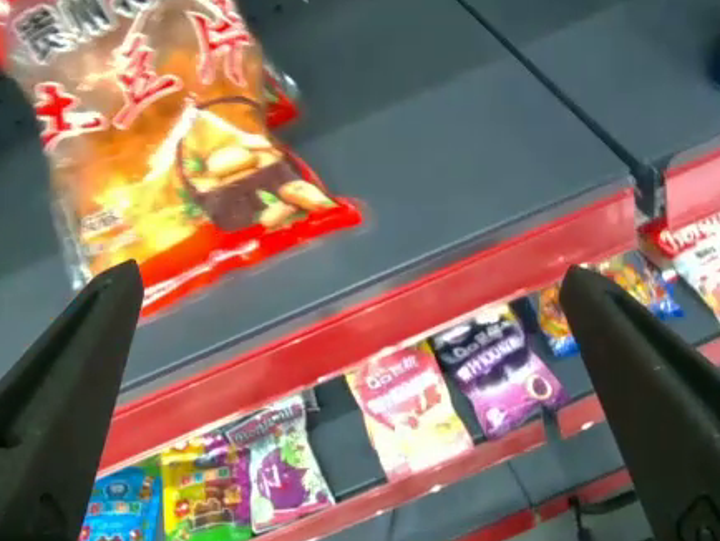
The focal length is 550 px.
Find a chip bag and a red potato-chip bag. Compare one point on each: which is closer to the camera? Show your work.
Chip bag: at (206, 463), depth ≈ 71.4 cm
Red potato-chip bag: at (191, 198), depth ≈ 31.9 cm
Depths: 31.9 < 71.4
Answer: red potato-chip bag
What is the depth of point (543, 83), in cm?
38.2
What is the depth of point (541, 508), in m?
0.976
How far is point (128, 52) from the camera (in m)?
0.318
